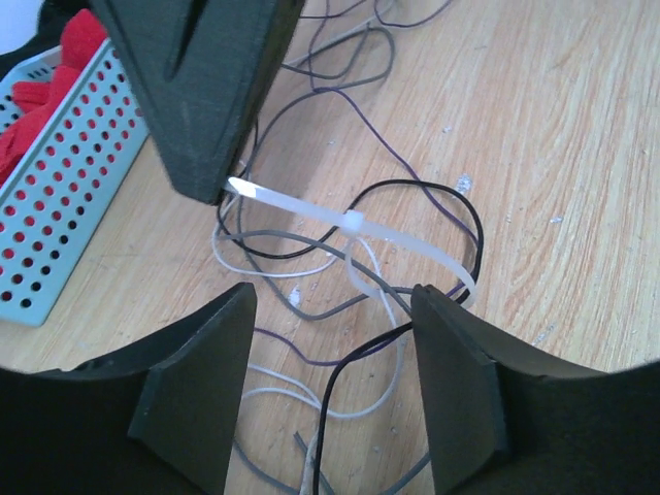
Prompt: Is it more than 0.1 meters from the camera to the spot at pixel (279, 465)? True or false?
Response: True

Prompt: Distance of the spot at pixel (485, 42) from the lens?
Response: 0.274 meters

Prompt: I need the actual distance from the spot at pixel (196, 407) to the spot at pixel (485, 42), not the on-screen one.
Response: 0.289 meters

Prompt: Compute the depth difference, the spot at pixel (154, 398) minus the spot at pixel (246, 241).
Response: -0.216 meters

